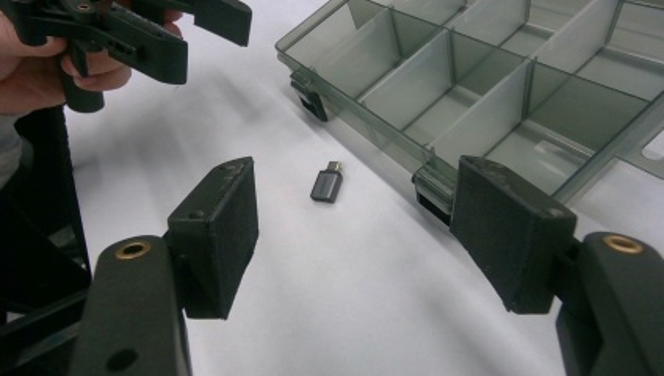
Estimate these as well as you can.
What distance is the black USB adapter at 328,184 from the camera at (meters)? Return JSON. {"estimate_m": 0.199}
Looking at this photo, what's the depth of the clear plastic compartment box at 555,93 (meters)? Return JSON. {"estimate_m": 0.153}
